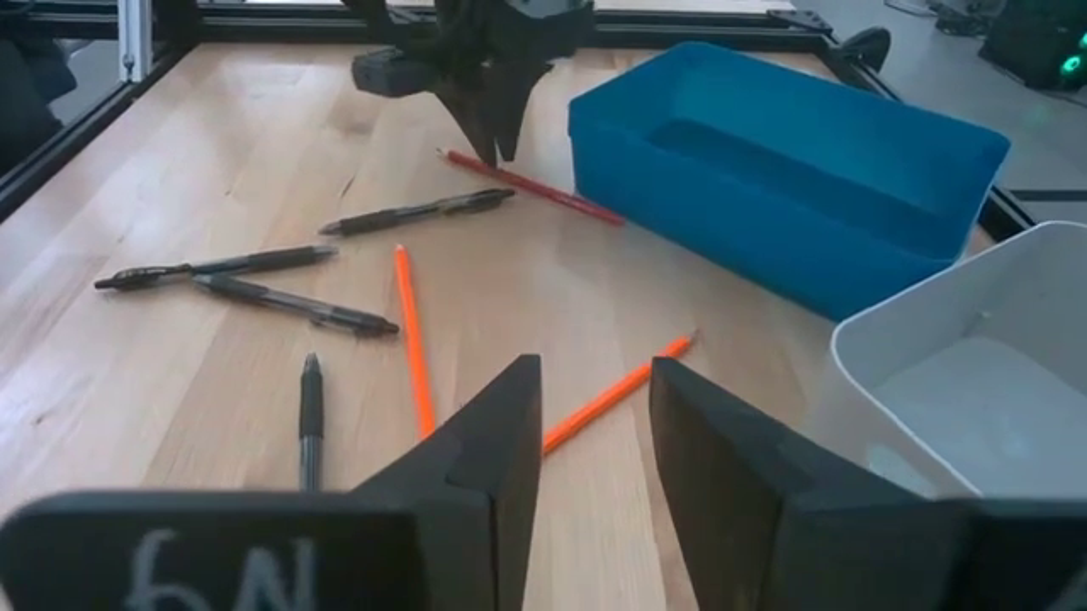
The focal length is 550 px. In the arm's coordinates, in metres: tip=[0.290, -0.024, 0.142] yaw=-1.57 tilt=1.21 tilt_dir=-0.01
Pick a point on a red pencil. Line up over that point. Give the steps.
Red pencil: pixel (571, 201)
Where the gripper would land: below the image
Error right in the image ~ 0.015 m
Error up in the image ~ 0.293 m
Image right, in the arm's axes = (cos(yaw), sin(yaw)) = (cos(-1.57), sin(-1.57)) = (0.001, -1.000)
Image up, in the arm's axes = (-sin(yaw), cos(yaw)) = (1.000, 0.001)
Move = error right * image right + error up * image up = 0.015 * (0.001, -1.000) + 0.293 * (1.000, 0.001) = (0.293, -0.015) m
Target = tip + move = (0.290, -0.024) + (0.293, -0.015) = (0.583, -0.039) m
Distance to move = sqrt(0.293**2 + (-0.015)**2) = 0.293 m
Lined up before moving (within 0.02 m)? 0.293 >= 0.02, so no
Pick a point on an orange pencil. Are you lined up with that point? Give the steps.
Orange pencil: pixel (617, 392)
Where the gripper would land: below the image
Error right in the image ~ 0.034 m
Error up in the image ~ 0.120 m
Image right, in the arm's axes = (cos(yaw), sin(yaw)) = (cos(-1.57), sin(-1.57)) = (0.001, -1.000)
Image up, in the arm's axes = (-sin(yaw), cos(yaw)) = (1.000, 0.001)
Move = error right * image right + error up * image up = 0.034 * (0.001, -1.000) + 0.120 * (1.000, 0.001) = (0.120, -0.034) m
Target = tip + move = (0.290, -0.024) + (0.120, -0.034) = (0.410, -0.058) m
Distance to move = sqrt(0.120**2 + (-0.034)**2) = 0.125 m
Lined up (within 0.02 m)? 0.125 >= 0.02, so no
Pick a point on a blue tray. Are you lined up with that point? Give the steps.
Blue tray: pixel (817, 184)
Where the gripper would land: below the image
Error right in the image ~ 0.217 m
Error up in the image ~ 0.330 m
Image right, in the arm's axes = (cos(yaw), sin(yaw)) = (cos(-1.57), sin(-1.57)) = (0.001, -1.000)
Image up, in the arm's axes = (-sin(yaw), cos(yaw)) = (1.000, 0.001)
Move = error right * image right + error up * image up = 0.217 * (0.001, -1.000) + 0.330 * (1.000, 0.001) = (0.330, -0.217) m
Target = tip + move = (0.290, -0.024) + (0.330, -0.217) = (0.620, -0.241) m
Distance to move = sqrt(0.330**2 + (-0.217)**2) = 0.395 m
Lined up (within 0.02 m)? 0.395 >= 0.02, so no
